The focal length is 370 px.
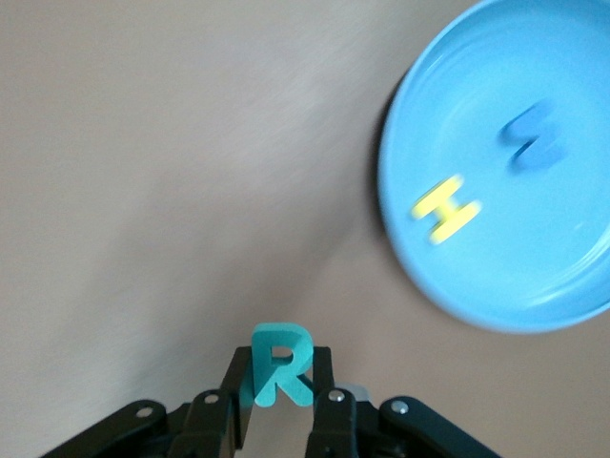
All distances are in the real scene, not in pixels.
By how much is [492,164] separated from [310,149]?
11.5cm

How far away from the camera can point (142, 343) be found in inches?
8.96

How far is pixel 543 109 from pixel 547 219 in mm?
70

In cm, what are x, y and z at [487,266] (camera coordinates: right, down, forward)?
(11.6, 2.3, 23.7)

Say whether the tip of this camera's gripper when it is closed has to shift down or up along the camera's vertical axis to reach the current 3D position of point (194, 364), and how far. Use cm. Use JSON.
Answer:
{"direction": "down", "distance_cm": 2.5}

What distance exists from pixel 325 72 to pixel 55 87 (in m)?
0.153

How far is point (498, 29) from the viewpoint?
0.212 metres

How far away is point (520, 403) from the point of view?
258 mm

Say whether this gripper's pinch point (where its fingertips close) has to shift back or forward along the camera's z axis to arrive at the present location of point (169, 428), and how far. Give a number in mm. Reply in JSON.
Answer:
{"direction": "back", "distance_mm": 55}

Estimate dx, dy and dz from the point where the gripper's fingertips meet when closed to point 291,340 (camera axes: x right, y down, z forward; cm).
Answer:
(0.5, -1.7, -2.0)

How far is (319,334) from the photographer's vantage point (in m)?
0.238

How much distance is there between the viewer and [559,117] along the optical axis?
229mm

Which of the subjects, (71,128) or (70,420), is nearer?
(71,128)

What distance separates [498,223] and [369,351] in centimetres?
11.7

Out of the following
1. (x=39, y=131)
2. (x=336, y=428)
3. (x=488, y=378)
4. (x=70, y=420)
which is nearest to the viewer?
(x=336, y=428)

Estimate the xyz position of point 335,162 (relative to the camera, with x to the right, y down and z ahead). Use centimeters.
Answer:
(1.8, -4.1, 22.5)

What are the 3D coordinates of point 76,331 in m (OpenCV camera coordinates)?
(-0.140, 0.062, 0.223)

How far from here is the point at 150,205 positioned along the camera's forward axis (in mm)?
218

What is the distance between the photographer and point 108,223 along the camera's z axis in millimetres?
217

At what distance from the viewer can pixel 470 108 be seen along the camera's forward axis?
224 millimetres

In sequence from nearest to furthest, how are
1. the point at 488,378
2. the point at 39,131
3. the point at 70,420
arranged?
1. the point at 39,131
2. the point at 70,420
3. the point at 488,378

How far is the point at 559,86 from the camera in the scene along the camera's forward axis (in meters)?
0.227

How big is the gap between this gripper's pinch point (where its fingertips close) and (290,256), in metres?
0.079

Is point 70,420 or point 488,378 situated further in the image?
point 488,378

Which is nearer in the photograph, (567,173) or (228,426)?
(228,426)

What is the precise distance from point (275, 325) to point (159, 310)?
4.40 inches

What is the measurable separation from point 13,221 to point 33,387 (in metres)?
0.102
